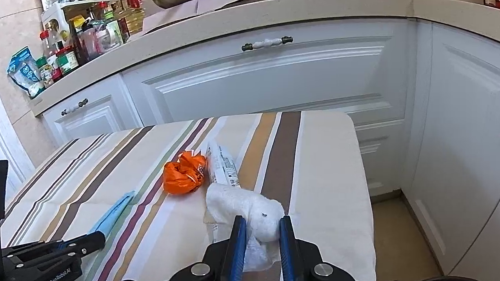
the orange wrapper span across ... 43 mm
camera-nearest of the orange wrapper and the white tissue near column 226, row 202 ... the white tissue
